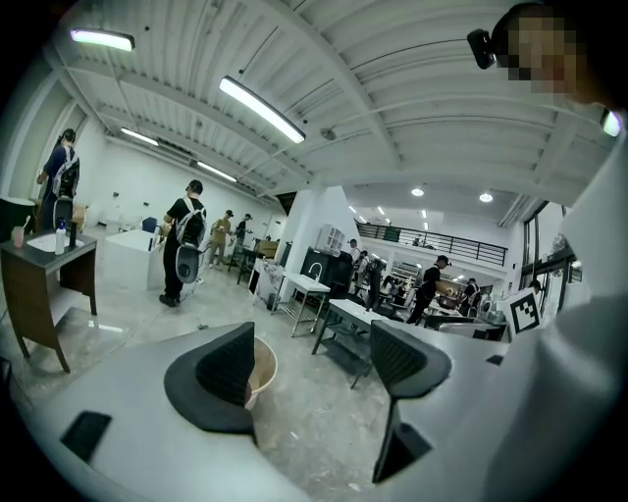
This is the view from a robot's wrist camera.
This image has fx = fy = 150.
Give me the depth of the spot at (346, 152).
approx. 2.1 meters
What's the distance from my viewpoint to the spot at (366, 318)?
approx. 1.5 meters
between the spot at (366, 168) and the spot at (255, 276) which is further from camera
the spot at (255, 276)
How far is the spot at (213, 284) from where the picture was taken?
approx. 2.7 meters
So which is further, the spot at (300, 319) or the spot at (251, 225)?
the spot at (251, 225)
